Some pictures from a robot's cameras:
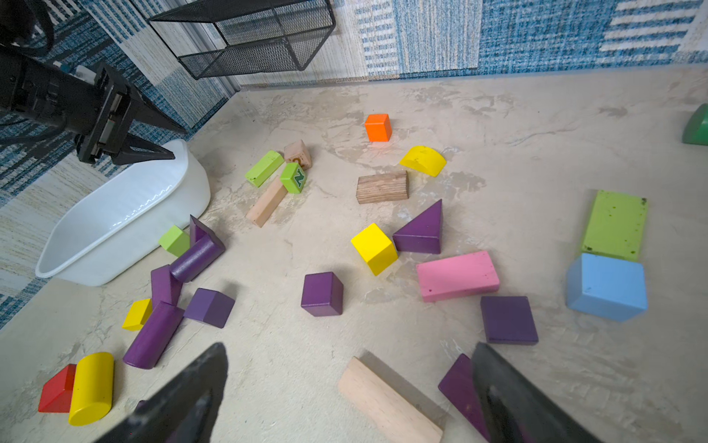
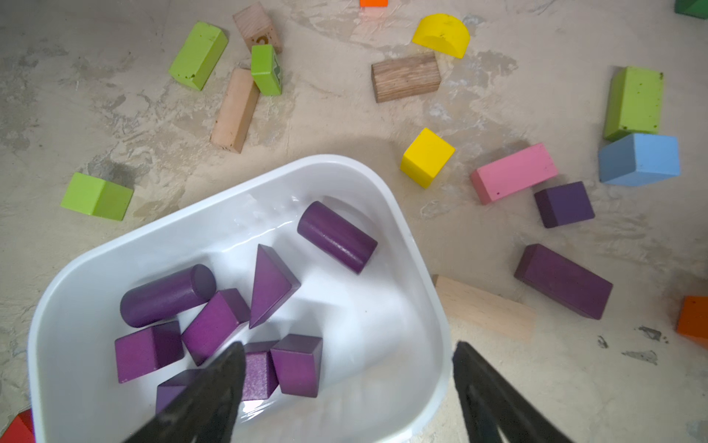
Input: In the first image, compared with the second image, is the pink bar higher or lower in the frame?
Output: lower
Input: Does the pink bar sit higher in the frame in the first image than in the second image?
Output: no
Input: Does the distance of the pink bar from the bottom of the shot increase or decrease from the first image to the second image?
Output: increase
